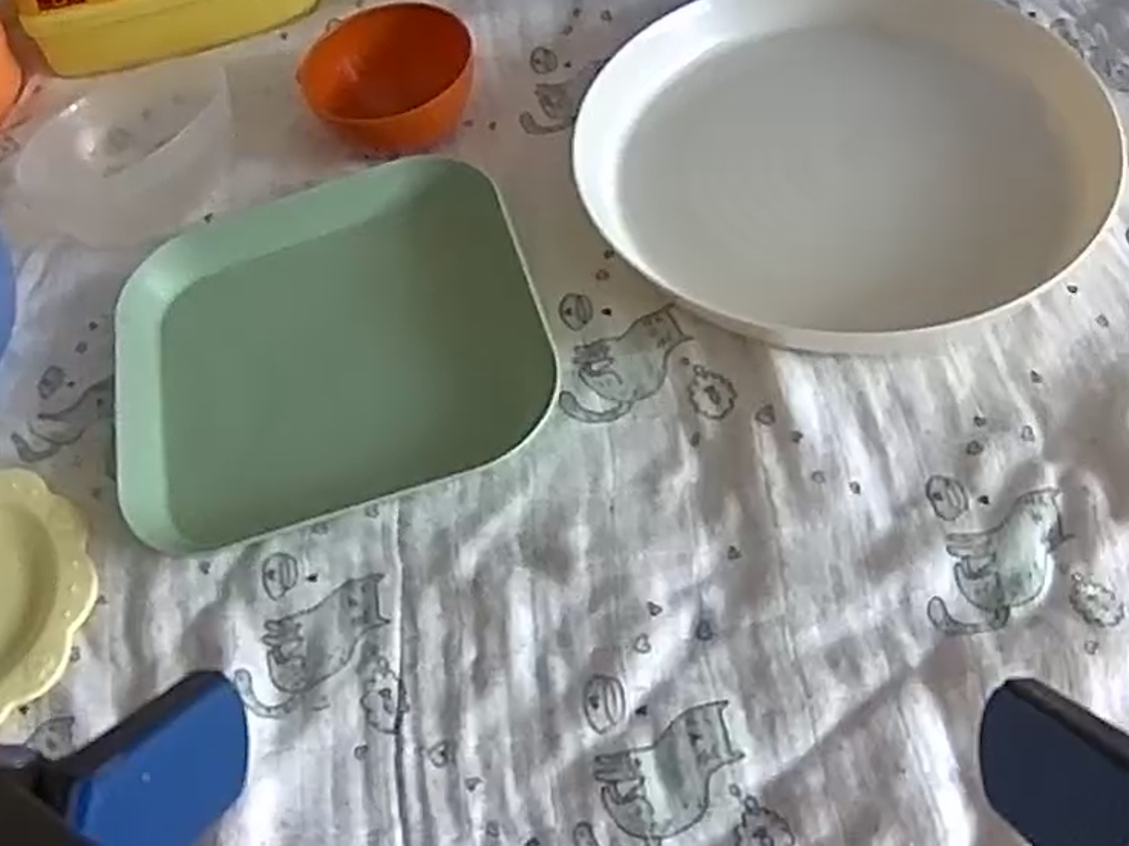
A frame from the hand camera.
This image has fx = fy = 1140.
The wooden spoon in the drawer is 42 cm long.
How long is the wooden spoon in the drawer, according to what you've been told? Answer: 42 cm
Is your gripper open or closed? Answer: Your gripper is open, with its two fingers wide apart.
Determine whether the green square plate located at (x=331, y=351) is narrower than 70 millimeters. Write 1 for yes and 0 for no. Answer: 0
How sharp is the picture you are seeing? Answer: Slightly soft, but clear enough
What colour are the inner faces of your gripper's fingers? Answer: Blue, one looking darker
